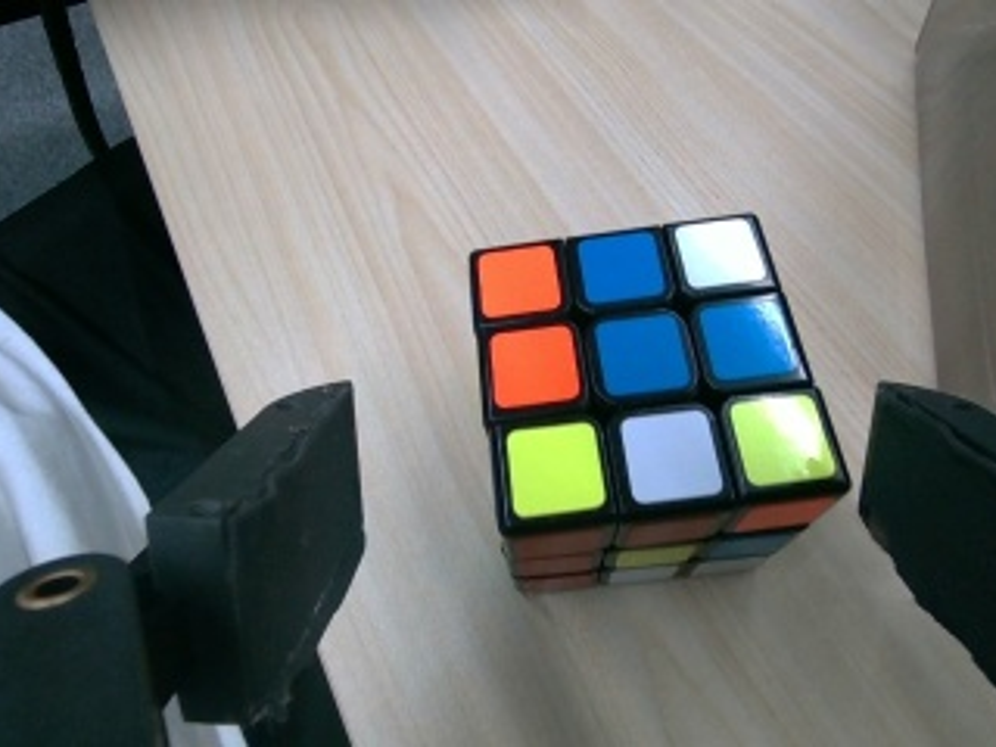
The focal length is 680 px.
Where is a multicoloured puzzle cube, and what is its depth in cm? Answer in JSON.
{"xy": [667, 462], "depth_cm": 10.8}
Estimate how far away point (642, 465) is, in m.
0.108
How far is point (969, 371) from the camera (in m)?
0.175
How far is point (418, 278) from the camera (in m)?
0.196
